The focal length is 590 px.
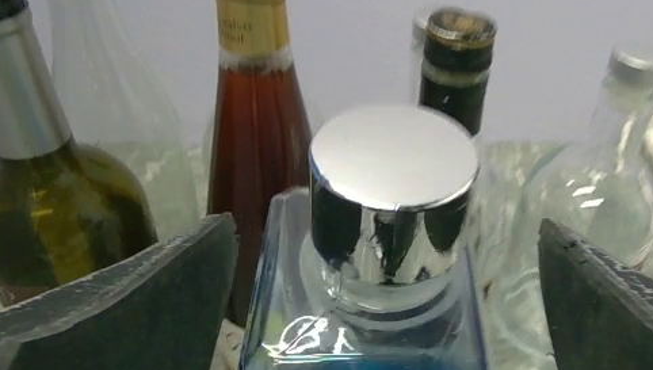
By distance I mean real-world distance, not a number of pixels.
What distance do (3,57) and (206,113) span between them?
395 millimetres

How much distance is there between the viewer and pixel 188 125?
0.634 meters

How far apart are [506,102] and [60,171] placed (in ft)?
1.543

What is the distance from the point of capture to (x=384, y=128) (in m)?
0.123

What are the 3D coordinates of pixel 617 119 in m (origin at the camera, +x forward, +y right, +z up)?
(0.315, 0.167, 0.037)

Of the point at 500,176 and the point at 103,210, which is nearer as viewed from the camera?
the point at 103,210

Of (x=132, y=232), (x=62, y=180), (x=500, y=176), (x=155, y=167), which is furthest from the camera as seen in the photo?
(x=500, y=176)

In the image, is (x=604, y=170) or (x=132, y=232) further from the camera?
(x=604, y=170)

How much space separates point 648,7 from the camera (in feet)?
1.770

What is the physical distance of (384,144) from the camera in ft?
0.392

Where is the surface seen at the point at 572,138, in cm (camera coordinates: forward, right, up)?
(64.0, 28.3, 5.3)

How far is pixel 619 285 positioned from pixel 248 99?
0.196m

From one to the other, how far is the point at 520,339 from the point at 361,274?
0.357m

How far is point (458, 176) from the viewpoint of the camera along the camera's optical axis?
0.362 feet

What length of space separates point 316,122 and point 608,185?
1.147 ft

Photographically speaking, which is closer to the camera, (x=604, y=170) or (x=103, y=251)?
(x=103, y=251)

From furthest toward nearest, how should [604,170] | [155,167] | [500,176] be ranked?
[500,176] → [155,167] → [604,170]

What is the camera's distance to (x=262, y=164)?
0.278m

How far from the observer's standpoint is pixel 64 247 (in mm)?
274

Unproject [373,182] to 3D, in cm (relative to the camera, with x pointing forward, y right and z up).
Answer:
(11.1, 0.9, 0.1)

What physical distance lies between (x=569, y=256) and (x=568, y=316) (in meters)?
0.012

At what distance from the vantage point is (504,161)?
612mm

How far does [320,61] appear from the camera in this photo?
0.587m
